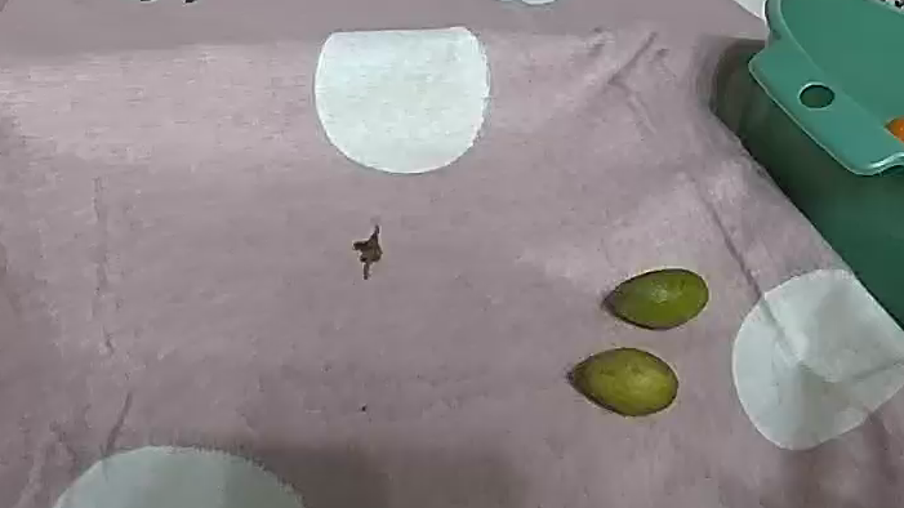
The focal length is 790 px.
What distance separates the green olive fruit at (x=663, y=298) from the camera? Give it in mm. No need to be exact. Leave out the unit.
247
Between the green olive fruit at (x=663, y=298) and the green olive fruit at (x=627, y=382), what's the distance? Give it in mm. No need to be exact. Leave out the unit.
40
